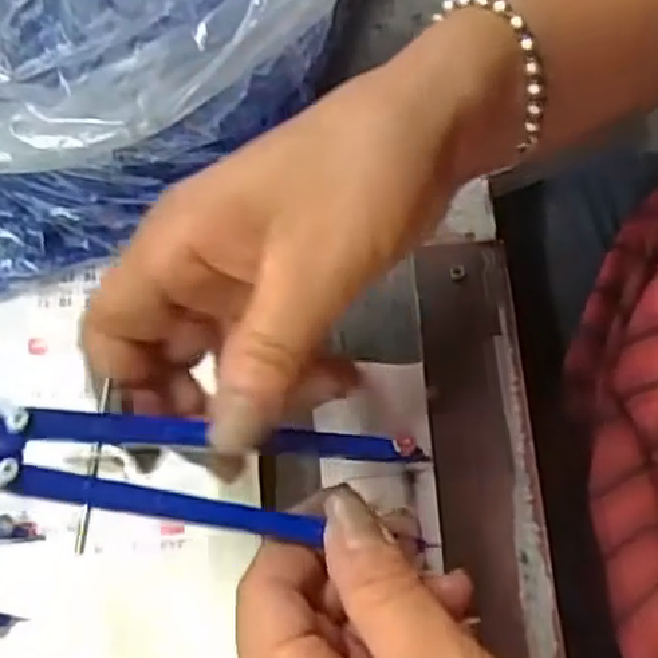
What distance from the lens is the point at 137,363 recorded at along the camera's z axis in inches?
9.70

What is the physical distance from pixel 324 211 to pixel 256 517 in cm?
8.6

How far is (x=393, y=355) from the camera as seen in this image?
32.8 centimetres

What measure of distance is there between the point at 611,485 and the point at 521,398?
7.6cm

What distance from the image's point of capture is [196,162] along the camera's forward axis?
314 mm

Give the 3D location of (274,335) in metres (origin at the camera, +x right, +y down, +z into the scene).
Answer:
(-0.015, 0.002, 0.227)

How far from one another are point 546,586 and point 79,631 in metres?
0.16

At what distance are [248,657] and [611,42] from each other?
0.23 meters

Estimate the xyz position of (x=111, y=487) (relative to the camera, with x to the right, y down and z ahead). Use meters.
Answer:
(-0.057, 0.042, 0.226)

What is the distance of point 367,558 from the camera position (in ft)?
0.74

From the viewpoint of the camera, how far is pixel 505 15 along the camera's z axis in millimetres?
259

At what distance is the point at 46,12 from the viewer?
0.895 feet

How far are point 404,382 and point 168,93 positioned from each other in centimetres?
13.4

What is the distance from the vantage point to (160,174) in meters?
0.31

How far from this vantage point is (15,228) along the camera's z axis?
1.089 ft

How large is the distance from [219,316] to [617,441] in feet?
0.61

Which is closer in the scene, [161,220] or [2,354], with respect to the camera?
[161,220]

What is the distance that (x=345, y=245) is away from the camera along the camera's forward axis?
0.748ft

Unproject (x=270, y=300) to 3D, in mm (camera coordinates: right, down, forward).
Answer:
(-16, -7, 227)
